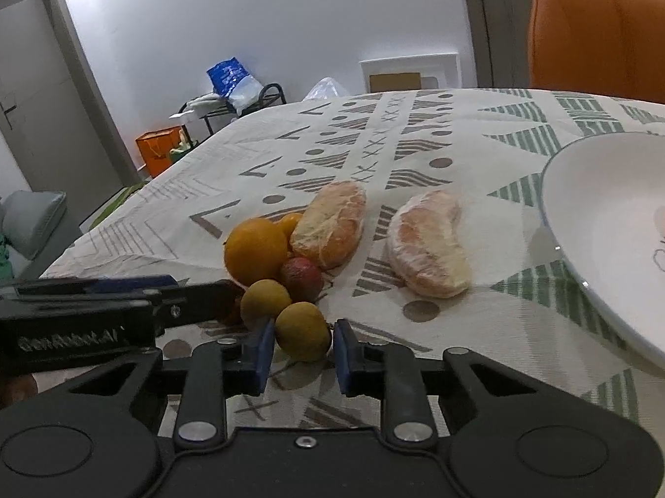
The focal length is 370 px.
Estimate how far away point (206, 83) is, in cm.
201.7
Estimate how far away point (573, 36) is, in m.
0.433
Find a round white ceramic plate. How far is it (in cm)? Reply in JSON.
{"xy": [609, 189], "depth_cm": 17.3}
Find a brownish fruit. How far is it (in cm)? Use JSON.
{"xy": [299, 276], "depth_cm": 19.1}
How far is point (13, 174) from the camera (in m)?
1.763
